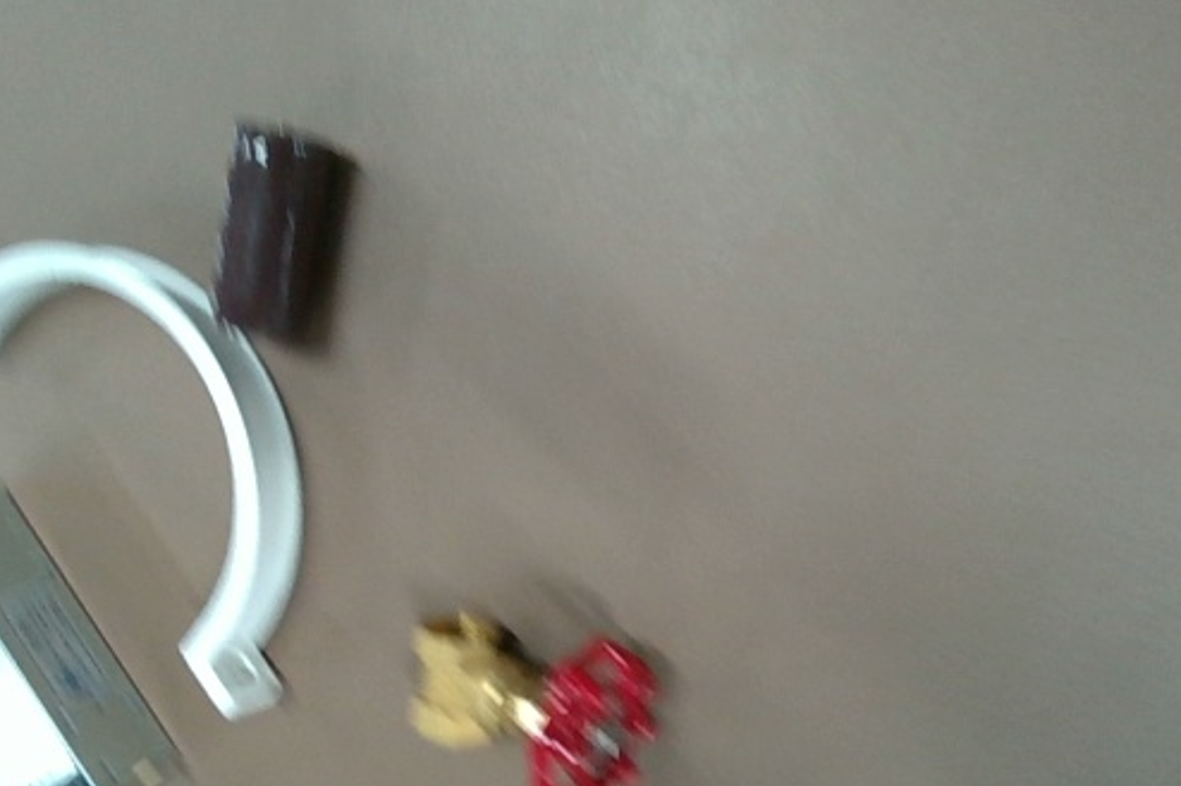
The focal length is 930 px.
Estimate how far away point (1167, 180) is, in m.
0.213
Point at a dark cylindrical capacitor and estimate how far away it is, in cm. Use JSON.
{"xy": [283, 232], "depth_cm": 27.6}
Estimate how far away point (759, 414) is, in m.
0.256
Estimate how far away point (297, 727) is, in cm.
33.4
